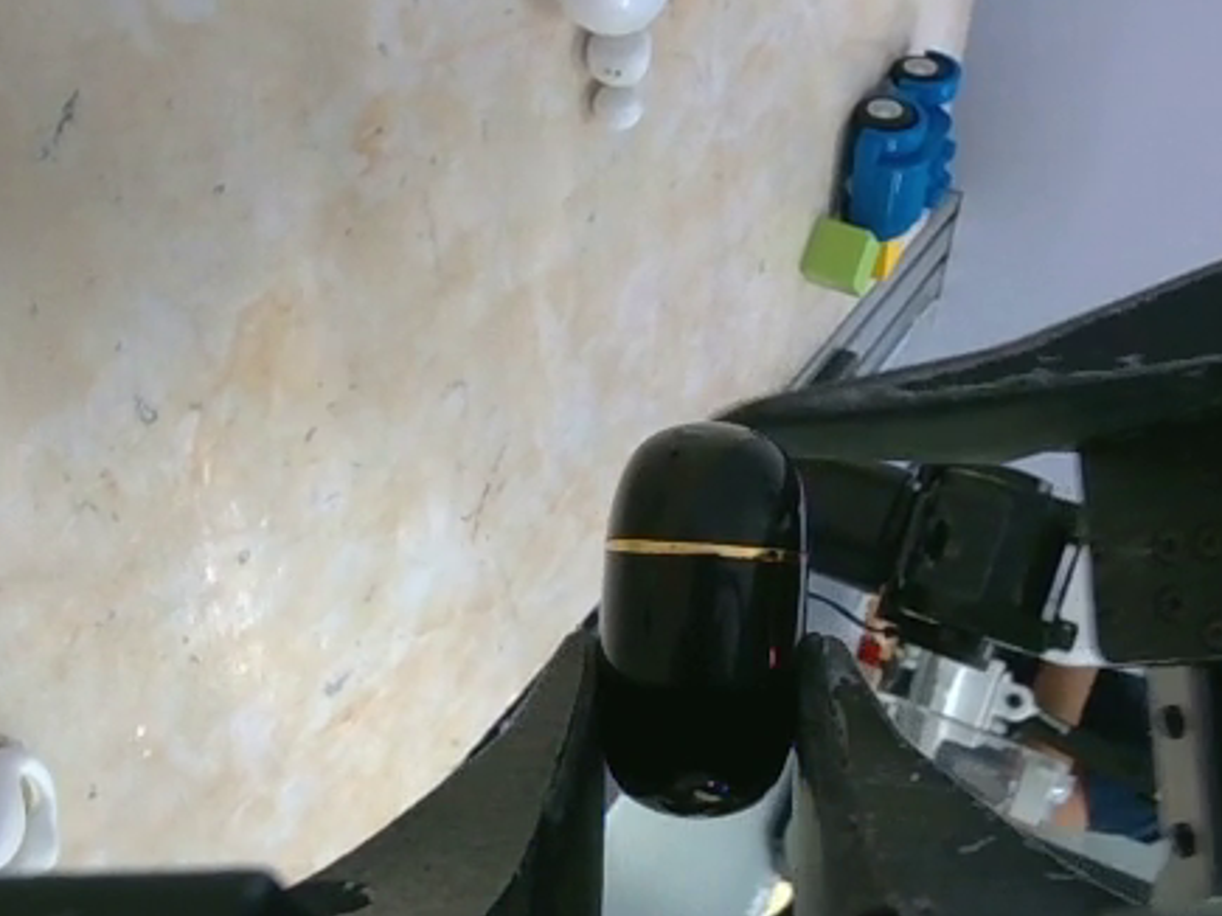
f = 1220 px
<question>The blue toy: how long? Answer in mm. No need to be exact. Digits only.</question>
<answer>87</answer>
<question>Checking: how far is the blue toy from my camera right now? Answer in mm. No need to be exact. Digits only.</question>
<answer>529</answer>
